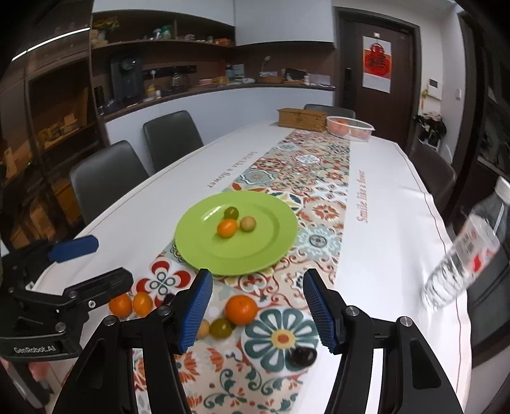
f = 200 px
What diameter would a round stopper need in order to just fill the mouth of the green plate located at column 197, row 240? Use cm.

19.5

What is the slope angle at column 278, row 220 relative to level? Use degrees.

23

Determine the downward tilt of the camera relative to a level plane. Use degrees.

36

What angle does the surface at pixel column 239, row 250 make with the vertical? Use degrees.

89

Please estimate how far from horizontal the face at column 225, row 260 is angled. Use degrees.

21

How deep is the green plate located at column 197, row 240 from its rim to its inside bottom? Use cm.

1.6

